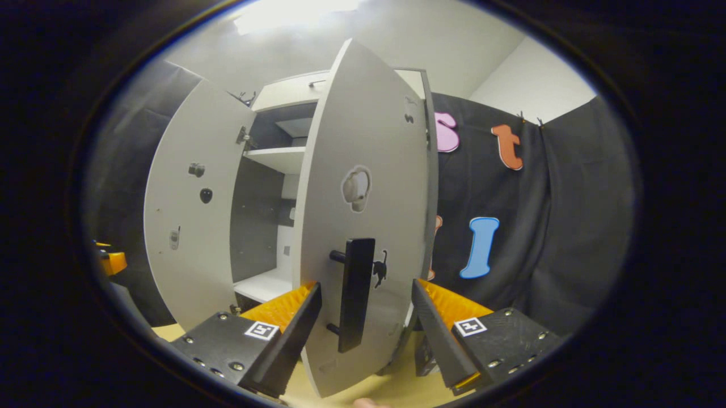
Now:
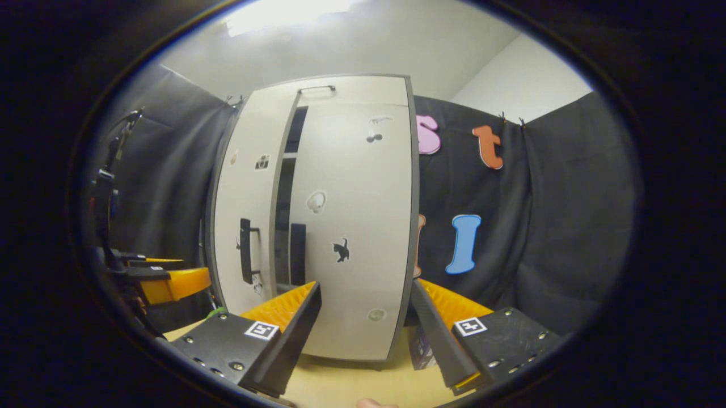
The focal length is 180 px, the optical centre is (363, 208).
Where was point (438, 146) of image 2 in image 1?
[456, 144]
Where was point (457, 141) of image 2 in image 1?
[476, 140]
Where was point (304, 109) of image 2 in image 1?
[314, 102]
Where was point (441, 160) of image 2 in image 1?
[460, 159]
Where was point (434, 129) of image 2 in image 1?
[453, 127]
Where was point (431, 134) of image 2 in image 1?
[449, 132]
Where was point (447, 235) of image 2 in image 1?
[463, 238]
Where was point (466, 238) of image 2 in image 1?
[483, 241]
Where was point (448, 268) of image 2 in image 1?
[462, 273]
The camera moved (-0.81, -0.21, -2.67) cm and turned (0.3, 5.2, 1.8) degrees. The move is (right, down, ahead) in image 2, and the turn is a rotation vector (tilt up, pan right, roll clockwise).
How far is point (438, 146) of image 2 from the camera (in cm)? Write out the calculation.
In image 1: (456, 144)
Lens distortion: too large to triangulate
Depth by eye ≈ 69.7 cm
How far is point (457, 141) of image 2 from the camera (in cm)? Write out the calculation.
In image 1: (476, 140)
Lens distortion: too large to triangulate
Depth by eye ≈ 68.9 cm
